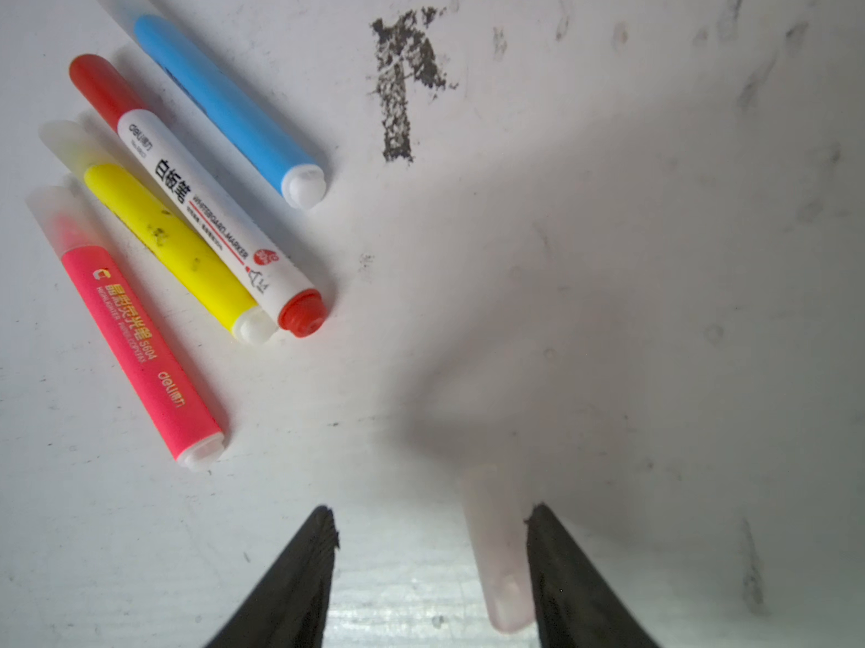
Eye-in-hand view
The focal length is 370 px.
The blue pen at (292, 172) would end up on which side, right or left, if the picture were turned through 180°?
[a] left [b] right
[b] right
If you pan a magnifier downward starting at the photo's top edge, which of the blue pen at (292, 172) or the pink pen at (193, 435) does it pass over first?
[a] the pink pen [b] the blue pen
[b] the blue pen
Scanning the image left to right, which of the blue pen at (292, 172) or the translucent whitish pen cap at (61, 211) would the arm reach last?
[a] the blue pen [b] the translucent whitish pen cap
[a] the blue pen
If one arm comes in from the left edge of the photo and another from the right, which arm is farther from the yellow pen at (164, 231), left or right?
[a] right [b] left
[a] right
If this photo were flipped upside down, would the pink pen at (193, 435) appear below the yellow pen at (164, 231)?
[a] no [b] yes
[a] no
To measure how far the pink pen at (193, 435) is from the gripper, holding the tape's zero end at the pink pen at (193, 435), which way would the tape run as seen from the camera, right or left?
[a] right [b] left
[a] right
